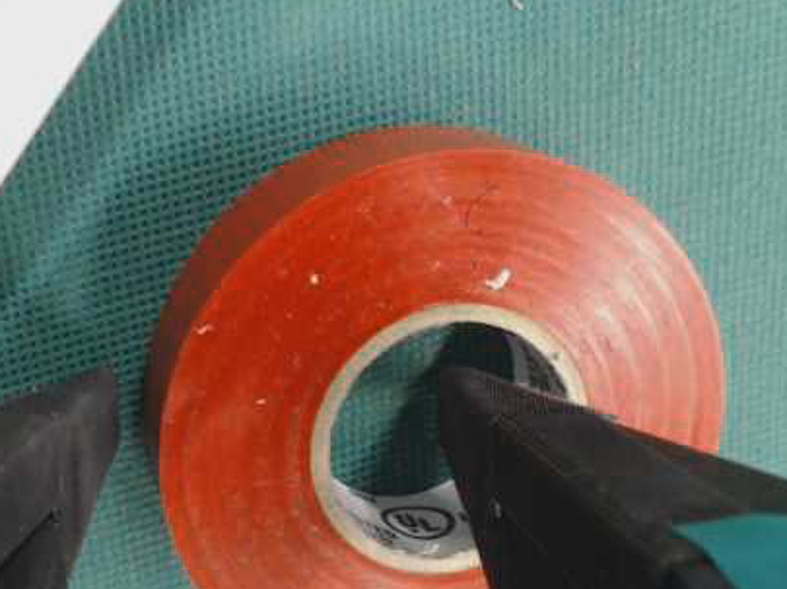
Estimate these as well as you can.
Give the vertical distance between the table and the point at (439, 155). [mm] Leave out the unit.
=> 17
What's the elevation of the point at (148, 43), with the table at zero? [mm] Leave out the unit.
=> 0
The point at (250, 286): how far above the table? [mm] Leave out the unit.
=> 17
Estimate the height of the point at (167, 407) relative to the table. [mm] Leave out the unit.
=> 17
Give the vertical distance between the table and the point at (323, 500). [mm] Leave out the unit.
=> 17
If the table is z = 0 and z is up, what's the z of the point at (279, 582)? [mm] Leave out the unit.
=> 17
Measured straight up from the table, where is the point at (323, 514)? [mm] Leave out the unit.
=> 17
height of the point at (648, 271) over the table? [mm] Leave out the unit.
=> 18
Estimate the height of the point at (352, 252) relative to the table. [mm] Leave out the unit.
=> 17
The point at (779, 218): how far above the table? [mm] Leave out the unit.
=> 0
